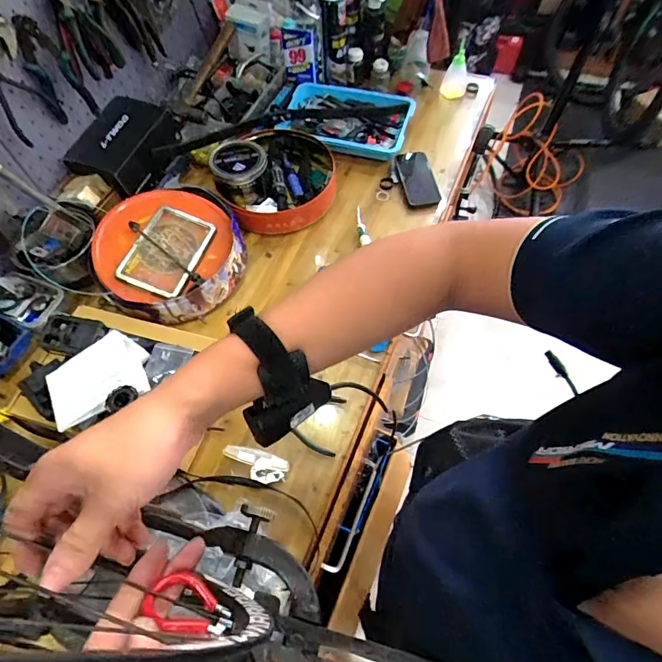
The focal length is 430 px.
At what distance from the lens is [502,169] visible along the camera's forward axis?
2.25 meters

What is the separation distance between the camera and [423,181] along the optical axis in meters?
1.04

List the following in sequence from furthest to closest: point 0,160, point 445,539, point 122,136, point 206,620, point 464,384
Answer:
point 464,384
point 122,136
point 0,160
point 445,539
point 206,620

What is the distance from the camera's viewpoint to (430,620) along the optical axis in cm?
34.1

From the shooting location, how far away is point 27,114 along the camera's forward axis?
2.705 ft

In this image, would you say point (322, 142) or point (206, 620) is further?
point (322, 142)

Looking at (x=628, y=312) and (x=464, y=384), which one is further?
(x=464, y=384)

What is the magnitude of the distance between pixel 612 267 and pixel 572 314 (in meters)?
0.04

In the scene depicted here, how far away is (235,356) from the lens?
292mm

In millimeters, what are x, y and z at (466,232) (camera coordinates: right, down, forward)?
(104, -75, 332)

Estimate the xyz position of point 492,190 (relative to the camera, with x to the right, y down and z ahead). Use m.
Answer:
(0.875, -0.761, 2.331)

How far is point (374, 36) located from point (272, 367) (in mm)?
1318

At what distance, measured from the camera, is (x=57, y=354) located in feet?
2.49

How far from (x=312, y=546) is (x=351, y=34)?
4.207 ft

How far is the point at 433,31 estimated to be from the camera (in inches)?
51.75

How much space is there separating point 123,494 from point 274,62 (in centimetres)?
124.0

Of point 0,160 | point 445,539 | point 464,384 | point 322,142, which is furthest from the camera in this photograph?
point 464,384

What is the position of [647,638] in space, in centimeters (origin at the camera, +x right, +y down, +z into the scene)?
(14.0, 13.6, 19.1)

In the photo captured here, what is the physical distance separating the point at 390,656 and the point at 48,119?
104.5 centimetres

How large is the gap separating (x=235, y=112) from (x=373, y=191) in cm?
43.7

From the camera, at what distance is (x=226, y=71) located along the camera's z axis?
116.3cm

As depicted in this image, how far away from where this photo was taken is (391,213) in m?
1.02

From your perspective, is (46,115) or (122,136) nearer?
(46,115)
